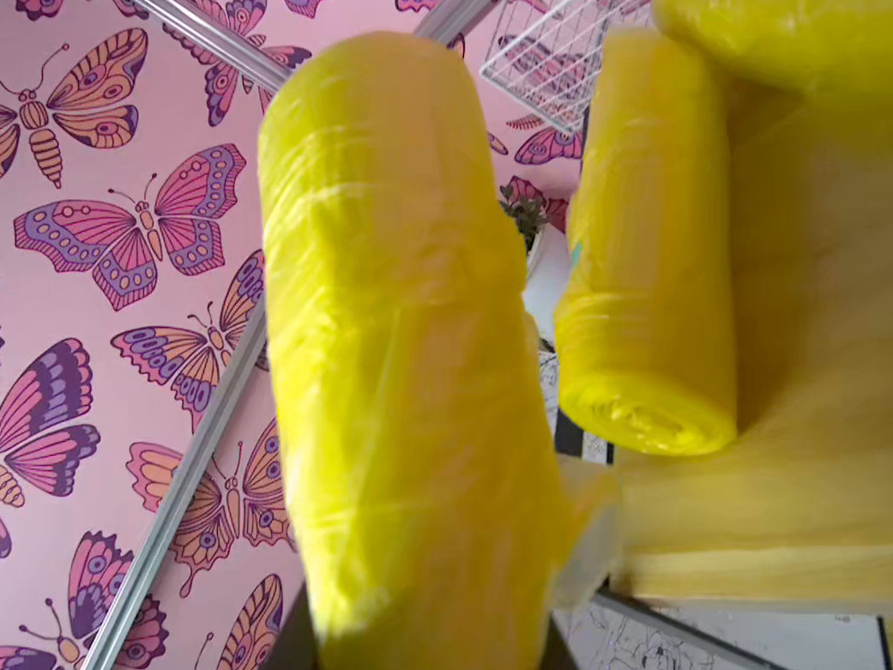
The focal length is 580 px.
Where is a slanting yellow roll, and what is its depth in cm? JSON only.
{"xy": [644, 314], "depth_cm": 16.5}
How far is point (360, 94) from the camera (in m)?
0.088
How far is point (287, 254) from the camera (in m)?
0.086
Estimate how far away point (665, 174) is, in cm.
19.2
